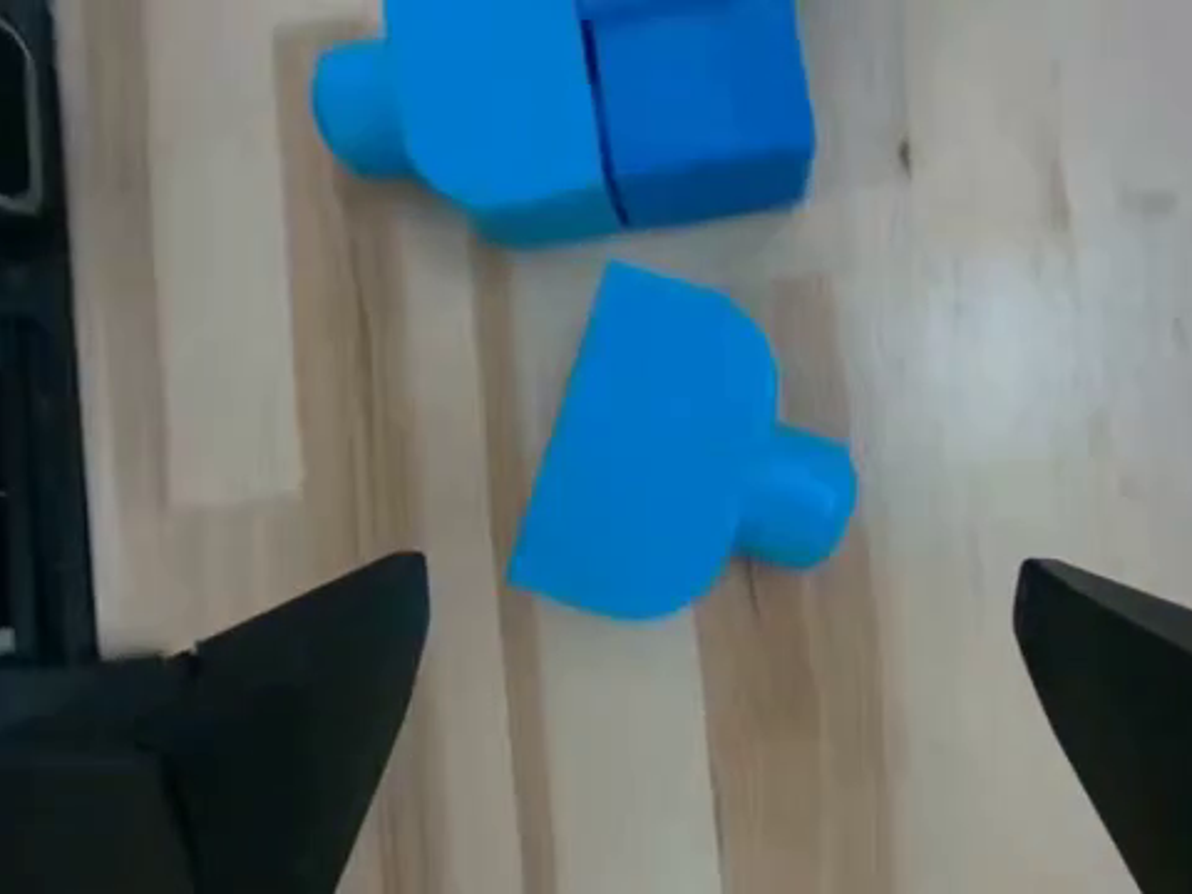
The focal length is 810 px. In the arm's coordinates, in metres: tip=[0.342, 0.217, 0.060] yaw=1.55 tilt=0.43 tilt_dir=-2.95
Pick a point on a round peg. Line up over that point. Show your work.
Round peg: at (664, 473)
Spot straight below the gripper: (729, 567)
Gap right in the image ≈ -0.012 m
Gap up in the image ≈ 0.017 m
Image right, in the arm's axes = (cos(yaw), sin(yaw)) = (cos(1.55), sin(1.55)) = (0.021, 1.000)
Image up, in the arm's axes = (-sin(yaw), cos(yaw)) = (-1.000, 0.021)
Move = gap right × image right + gap up × image up = -0.012 × (0.021, 1.000) + 0.017 × (-1.000, 0.021) = (-0.017, -0.012) m
New position = tip + move = (0.342, 0.217) + (-0.017, -0.012) = (0.325, 0.205) m
Distance to move = √((-0.017)² + (-0.012)²) = 0.021 m
Lined up already (within 0.02 m)? 0.021 ≥ 0.02, so no
